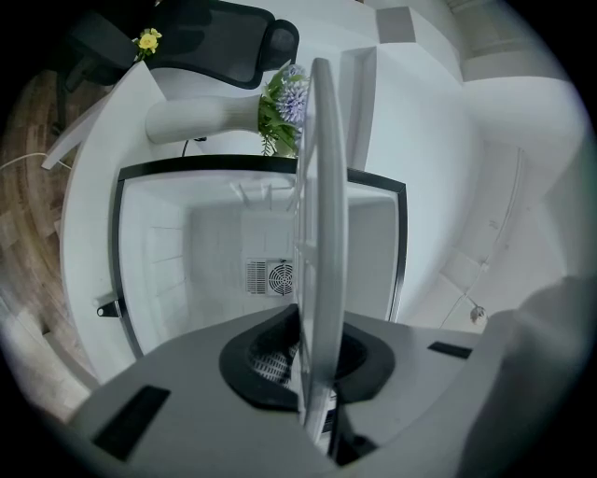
how far away is the small fan grille near column 273, row 277 from the camera in this shot
A: 1421 millimeters
B: 350 millimeters
C: 706 millimeters
D: 174 millimeters
Answer:
B
distance from camera to the surface at column 273, row 223?
A: 350 millimeters
B: 757 millimeters
Answer:
A
What is the depth value of the surface at column 370, row 226?
A: 226 millimeters
B: 328 millimeters
C: 475 millimeters
D: 688 millimeters
Answer:
A
What's the length of the vector from the surface at column 215, row 235 to the small fan grille near column 273, row 277?
A: 377 millimeters
B: 181 millimeters
Answer:
B
Of the surface at column 255, row 238 and the surface at column 329, row 300, which sits deeper in the scene?
A: the surface at column 329, row 300
B: the surface at column 255, row 238
Answer:
B
How far from the surface at column 273, row 223 is the surface at column 329, row 300?
A: 144 millimeters
B: 686 millimeters
C: 66 millimeters
D: 314 millimeters
Answer:
D
